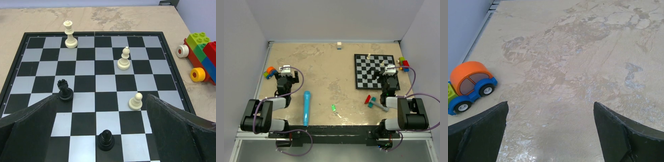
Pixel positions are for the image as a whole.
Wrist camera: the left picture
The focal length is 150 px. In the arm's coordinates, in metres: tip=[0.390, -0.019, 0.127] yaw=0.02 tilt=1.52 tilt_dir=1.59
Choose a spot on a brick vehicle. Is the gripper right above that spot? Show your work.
Brick vehicle: pixel (214, 59)
Where the gripper would land: (100, 135)
Error right in the picture ~ 0.197 m
Error up in the picture ~ 0.120 m
Picture right, in the arm's axes = (cos(yaw), sin(yaw)) = (cos(0.02), sin(0.02)) = (1.000, 0.020)
Picture up, in the arm's axes = (-sin(yaw), cos(yaw)) = (-0.020, 1.000)
Move = error right * picture right + error up * picture up = 0.197 * (1.000, 0.020) + 0.120 * (-0.020, 1.000) = (0.195, 0.124) m
Target = tip + move = (0.390, -0.019) + (0.195, 0.124) = (0.585, 0.105) m
Distance to move = sqrt(0.195**2 + 0.124**2) = 0.231 m
Lined up (within 0.02 m)? 0.231 >= 0.02, so no
